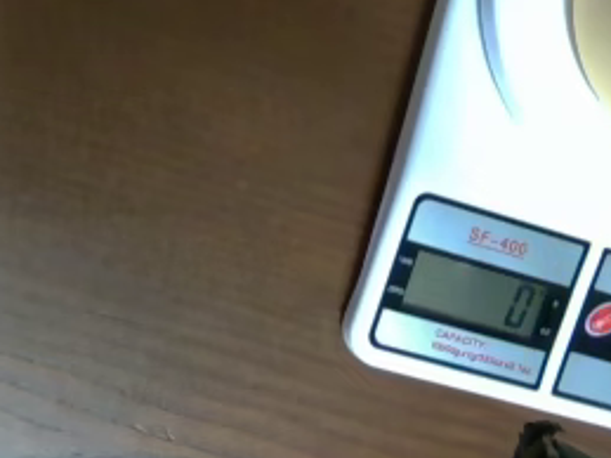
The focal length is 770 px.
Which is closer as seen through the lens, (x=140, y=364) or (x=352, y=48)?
(x=140, y=364)

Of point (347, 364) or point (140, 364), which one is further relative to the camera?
point (347, 364)

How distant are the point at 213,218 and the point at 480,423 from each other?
0.128m

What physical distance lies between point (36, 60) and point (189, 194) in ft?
0.227

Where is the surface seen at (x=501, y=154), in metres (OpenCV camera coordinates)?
(0.064, -0.025, 0.276)

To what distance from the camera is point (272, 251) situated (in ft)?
0.901

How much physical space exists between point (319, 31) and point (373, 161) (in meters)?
0.050

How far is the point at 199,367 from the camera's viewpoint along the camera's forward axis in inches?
10.54

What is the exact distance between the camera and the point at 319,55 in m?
0.277

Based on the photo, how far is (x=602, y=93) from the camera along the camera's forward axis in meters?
0.260

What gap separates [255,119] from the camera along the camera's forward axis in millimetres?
270

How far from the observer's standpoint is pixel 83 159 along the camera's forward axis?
0.250 metres

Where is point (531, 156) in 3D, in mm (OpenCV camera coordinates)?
(75, -25, 279)

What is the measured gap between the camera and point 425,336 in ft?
0.910

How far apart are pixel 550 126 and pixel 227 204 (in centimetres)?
11.0

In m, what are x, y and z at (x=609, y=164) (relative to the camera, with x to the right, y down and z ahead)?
(0.101, -0.022, 0.285)

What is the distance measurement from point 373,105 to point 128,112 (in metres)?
0.089

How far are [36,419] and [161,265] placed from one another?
0.067 m

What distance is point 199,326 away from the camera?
267mm

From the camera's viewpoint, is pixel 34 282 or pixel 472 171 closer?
pixel 34 282

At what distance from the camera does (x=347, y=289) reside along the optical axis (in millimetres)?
285
